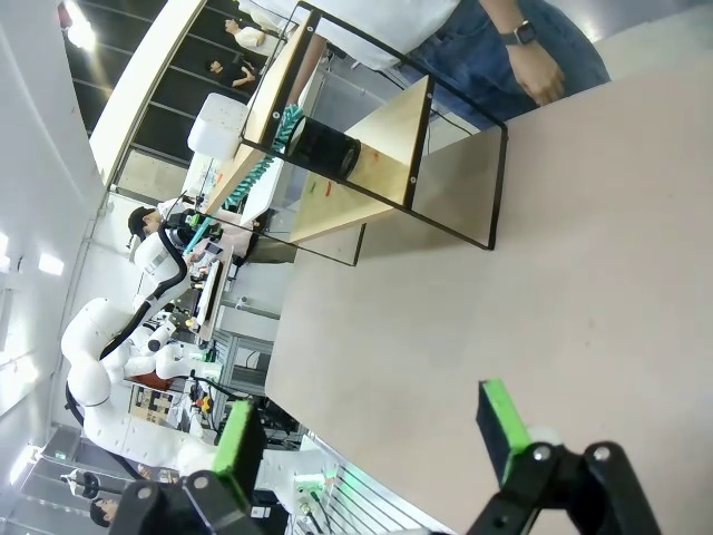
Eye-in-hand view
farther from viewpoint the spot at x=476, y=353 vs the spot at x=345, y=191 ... The spot at x=345, y=191.
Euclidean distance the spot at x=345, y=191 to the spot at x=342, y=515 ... 76.6 cm.
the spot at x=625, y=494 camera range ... 6.9 cm.
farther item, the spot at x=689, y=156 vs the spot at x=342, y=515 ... The spot at x=342, y=515.
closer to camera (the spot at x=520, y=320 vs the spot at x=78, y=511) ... The spot at x=520, y=320.
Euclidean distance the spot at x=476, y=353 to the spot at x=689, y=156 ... 35.9 cm.
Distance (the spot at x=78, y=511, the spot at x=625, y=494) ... 517.6 cm.
